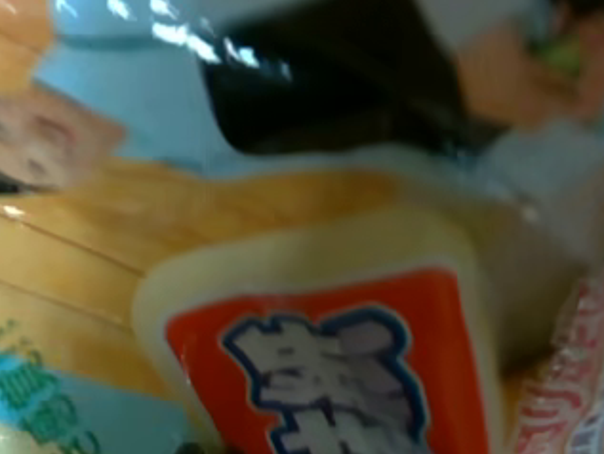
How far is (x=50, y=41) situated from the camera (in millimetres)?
93

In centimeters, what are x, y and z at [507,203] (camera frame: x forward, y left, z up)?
(9.9, -3.1, 0.3)

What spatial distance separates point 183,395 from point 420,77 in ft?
0.20

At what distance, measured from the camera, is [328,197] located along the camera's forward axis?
0.10 meters

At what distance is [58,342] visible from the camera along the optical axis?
0.09m

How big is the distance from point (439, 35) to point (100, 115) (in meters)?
0.05

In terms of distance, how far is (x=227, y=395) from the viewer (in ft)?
0.31

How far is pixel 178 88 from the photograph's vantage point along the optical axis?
3.71 inches

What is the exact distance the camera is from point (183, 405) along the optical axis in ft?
0.31

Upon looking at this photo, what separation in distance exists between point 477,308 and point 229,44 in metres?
0.06

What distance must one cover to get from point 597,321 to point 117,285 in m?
0.08

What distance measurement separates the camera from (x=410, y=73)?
0.10m

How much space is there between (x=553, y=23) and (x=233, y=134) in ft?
0.16

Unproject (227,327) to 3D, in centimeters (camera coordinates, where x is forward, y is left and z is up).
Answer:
(9.4, 1.2, -1.5)

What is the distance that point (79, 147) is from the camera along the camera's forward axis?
0.09m

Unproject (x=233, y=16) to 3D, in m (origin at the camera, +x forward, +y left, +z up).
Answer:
(0.093, 0.010, 0.031)

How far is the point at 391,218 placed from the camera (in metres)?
0.10
